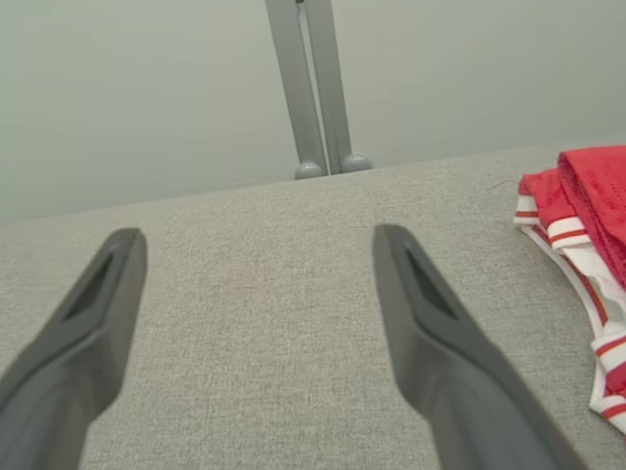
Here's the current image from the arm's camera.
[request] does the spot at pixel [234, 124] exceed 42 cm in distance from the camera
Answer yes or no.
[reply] Yes.
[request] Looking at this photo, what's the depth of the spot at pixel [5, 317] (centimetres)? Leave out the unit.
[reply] 37.9
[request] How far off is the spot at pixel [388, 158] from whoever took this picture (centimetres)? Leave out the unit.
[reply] 80.0
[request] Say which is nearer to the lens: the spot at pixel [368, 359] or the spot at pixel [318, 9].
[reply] spot at pixel [368, 359]
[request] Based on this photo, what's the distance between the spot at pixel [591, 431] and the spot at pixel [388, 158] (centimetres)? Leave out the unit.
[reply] 57.5
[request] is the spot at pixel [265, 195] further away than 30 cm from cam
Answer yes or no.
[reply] Yes.
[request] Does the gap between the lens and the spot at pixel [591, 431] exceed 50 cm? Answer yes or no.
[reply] No.
